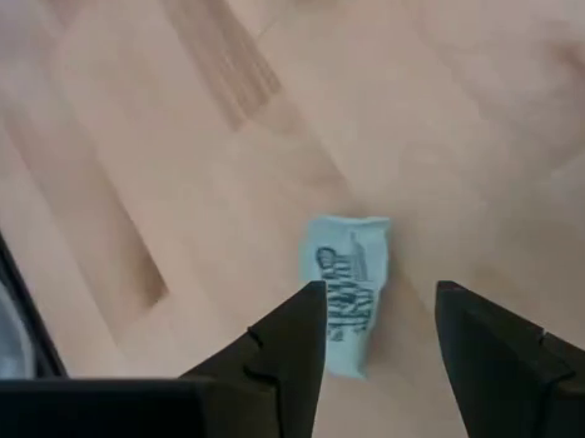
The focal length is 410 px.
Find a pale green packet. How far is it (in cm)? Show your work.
Position in the image: (345, 245)
Opposite edges: (337, 375), (346, 217)
Apparent size = sqrt((346 - 337)^2 + (375 - 217)^2) = 158 px
Physical size: about 5.5 cm
Depth = focal length * physical size / apparent size = 410 * 5.5 / 158 = 14.3 cm
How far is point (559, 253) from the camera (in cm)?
11.4
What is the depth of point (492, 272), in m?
0.12
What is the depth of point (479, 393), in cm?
8.0
